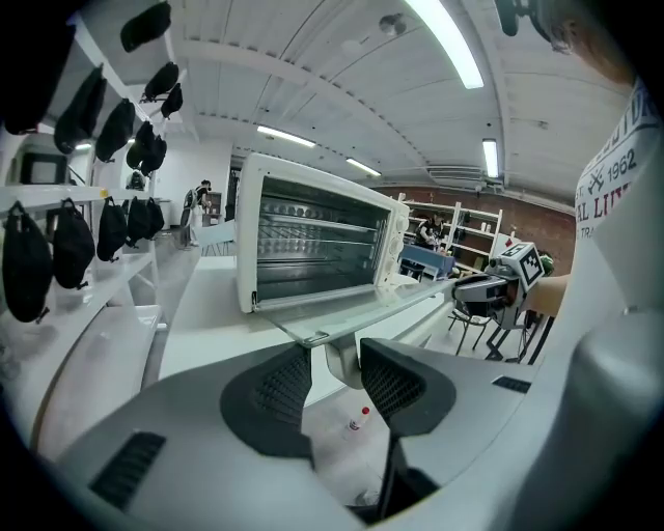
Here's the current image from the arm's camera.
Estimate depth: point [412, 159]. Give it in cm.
Approx. 289 cm
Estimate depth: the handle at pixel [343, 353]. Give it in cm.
Approx. 10 cm
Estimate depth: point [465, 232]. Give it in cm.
Approx. 286 cm
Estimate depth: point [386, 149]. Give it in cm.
Approx. 303 cm
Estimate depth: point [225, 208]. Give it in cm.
Approx. 377 cm
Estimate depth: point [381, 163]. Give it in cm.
Approx. 380 cm
